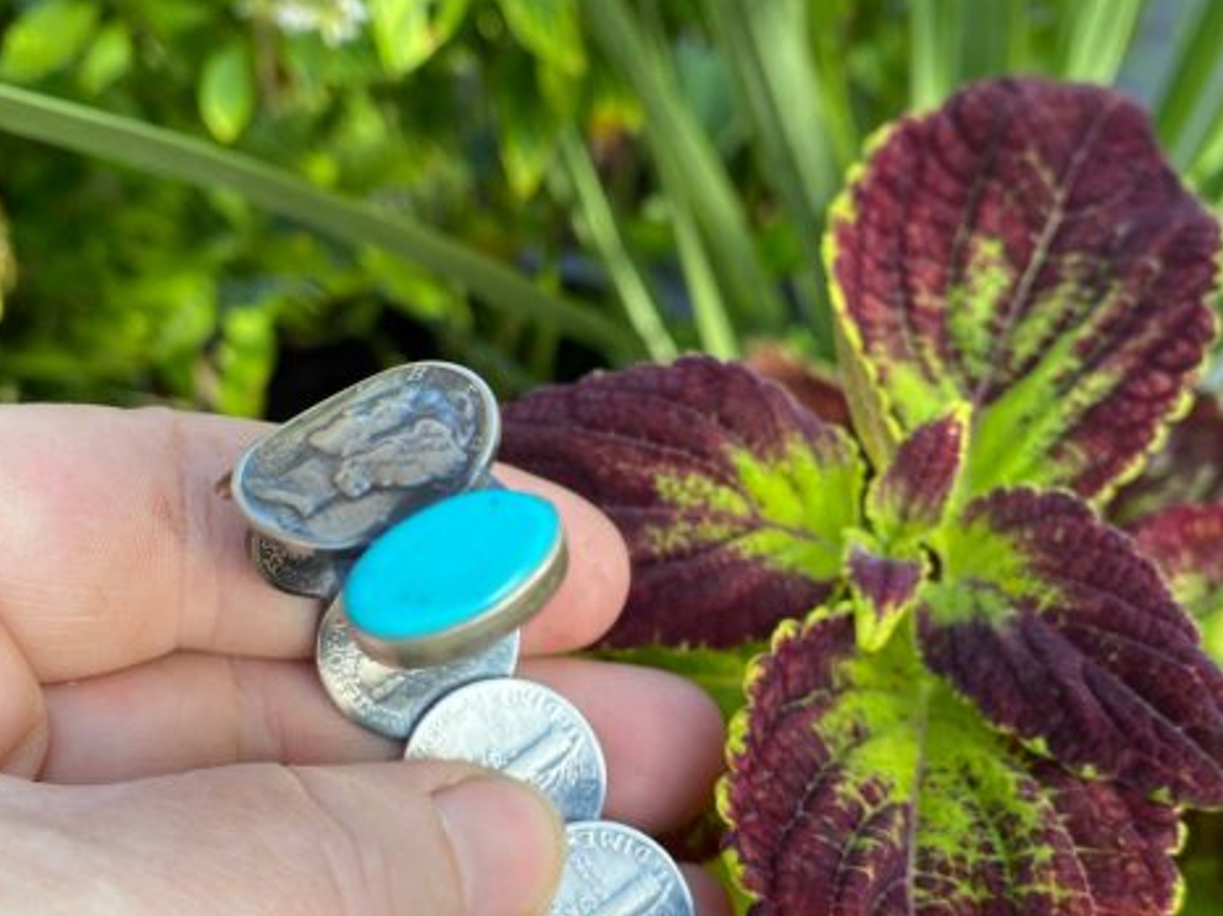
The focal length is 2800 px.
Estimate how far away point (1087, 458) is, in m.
0.295
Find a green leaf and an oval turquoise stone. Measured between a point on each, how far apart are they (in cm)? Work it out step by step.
Green leaf: at (940, 896), depth ~ 26.7 cm
Oval turquoise stone: at (450, 562), depth ~ 27.0 cm
Difference across the image ~ 5.7 cm
Depth difference = 27.0 - 26.7 = 0.3 cm
Distance = sqrt(difference across the image**2 + depth difference**2) = sqrt(5.7**2 + 0.3**2) = 5.7 cm
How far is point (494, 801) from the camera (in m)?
0.272
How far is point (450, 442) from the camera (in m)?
0.278
